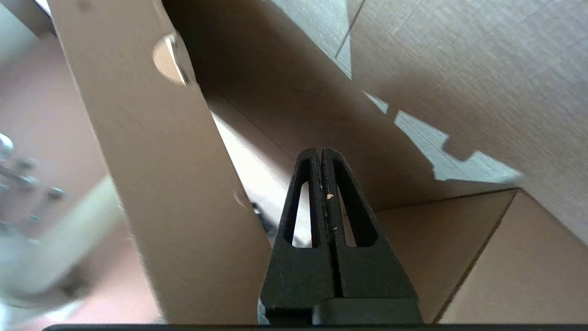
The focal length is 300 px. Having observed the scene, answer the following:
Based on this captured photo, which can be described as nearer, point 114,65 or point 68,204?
point 114,65

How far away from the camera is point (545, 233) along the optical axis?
4.94 inches

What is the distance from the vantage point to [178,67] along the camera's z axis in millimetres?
141

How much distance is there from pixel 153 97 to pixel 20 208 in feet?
5.560

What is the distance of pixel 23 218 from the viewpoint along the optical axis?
52.08 inches

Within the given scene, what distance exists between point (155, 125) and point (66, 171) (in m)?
1.642

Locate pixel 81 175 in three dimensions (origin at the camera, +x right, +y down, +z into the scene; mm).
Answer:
(-1030, 41, 1413)

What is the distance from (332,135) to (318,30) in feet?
0.300

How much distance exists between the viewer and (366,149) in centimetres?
20.4

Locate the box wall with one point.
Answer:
(460, 239)

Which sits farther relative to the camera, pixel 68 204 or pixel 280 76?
pixel 68 204

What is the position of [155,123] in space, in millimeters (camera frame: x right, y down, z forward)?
(-63, -19, 133)

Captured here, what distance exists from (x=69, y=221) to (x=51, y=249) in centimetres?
11.3

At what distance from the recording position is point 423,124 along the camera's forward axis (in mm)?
144

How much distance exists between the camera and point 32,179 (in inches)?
53.85

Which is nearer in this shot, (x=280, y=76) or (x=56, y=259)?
(x=280, y=76)

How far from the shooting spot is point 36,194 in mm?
1355

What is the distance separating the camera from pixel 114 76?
13.1 centimetres
